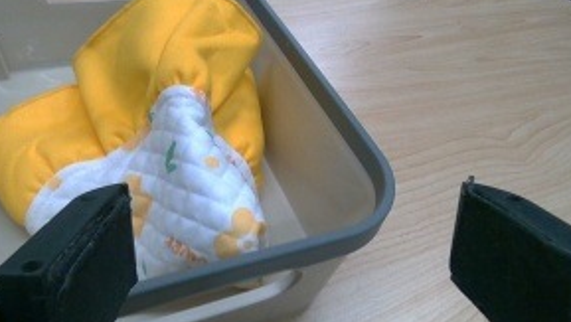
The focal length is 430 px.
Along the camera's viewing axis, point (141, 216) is 0.206m out.
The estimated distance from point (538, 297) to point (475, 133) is 0.331m.
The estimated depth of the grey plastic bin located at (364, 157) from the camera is 0.208m.
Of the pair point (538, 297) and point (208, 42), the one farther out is point (208, 42).
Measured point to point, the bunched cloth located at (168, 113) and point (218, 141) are 0.038m apart.
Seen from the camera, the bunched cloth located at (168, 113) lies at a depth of 0.200m.
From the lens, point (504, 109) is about 0.418m away.
